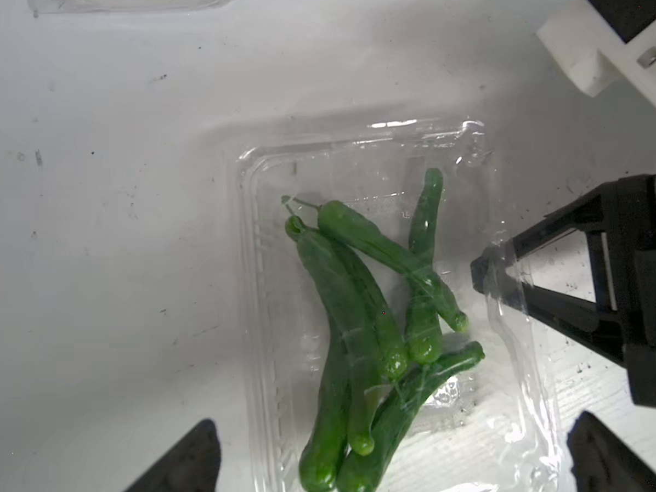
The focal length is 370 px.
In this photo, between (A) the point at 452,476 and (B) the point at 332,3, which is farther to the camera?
(B) the point at 332,3

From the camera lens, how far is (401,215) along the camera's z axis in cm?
23.1

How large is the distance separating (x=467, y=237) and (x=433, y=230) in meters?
0.03

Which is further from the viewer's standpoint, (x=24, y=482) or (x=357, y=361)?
(x=24, y=482)

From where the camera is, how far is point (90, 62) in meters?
0.27

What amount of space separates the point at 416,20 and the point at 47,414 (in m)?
0.32

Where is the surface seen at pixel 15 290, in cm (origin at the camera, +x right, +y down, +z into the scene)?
(-18.0, 2.3, 25.2)

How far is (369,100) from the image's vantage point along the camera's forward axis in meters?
0.24

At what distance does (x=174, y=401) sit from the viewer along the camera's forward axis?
9.18 inches

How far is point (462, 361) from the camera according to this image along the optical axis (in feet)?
0.65

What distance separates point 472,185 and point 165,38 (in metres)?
0.22

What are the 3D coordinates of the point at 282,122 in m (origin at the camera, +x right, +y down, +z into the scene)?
(-0.028, -0.076, 0.246)

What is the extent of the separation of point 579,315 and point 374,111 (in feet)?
0.54

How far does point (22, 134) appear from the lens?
0.26 m

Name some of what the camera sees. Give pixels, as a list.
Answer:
- clear hinged plastic clamshell container (506, 462)

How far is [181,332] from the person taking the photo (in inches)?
9.34

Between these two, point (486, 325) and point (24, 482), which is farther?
point (24, 482)

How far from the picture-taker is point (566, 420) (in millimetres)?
207
